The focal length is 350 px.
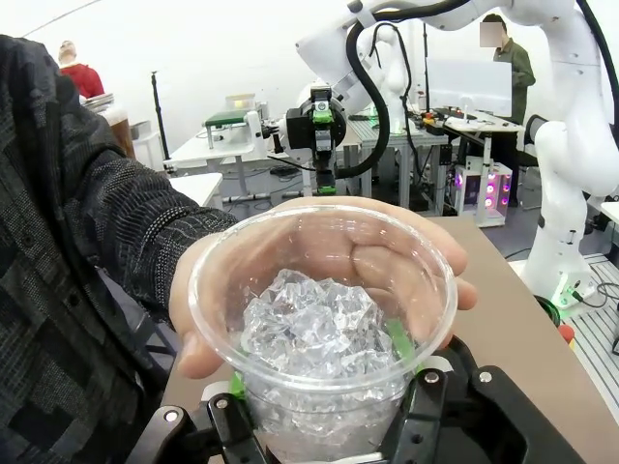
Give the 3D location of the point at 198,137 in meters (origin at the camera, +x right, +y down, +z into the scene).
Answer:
(-0.872, -0.781, 2.563)

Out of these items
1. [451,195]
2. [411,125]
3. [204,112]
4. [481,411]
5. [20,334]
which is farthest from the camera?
[204,112]

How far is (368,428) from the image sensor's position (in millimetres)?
106

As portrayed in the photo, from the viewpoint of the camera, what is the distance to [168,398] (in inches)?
16.03

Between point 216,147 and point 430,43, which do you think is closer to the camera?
point 216,147

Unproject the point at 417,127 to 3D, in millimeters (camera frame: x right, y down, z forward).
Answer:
(735, -766, 2264)

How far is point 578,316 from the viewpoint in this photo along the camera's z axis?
2.042 ft

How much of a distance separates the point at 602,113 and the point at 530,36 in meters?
3.285

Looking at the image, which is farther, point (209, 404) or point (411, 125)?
point (411, 125)

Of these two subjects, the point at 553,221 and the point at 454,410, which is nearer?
the point at 454,410

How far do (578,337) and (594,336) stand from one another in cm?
4.4

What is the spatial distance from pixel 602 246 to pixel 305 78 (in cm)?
286.0

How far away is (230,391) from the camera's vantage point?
0.118m

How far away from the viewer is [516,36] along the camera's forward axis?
269.5 centimetres

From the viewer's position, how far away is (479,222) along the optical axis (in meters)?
2.463

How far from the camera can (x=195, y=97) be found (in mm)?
3111

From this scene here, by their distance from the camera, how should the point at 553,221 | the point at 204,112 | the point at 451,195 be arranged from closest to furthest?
1. the point at 553,221
2. the point at 451,195
3. the point at 204,112

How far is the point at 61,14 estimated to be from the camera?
8.215 ft

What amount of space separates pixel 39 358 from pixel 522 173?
3.639 metres

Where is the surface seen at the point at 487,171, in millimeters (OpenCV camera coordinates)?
(1272, -477, 2269)

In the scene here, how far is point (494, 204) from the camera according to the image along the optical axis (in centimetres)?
243.3

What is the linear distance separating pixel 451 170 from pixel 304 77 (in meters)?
1.610
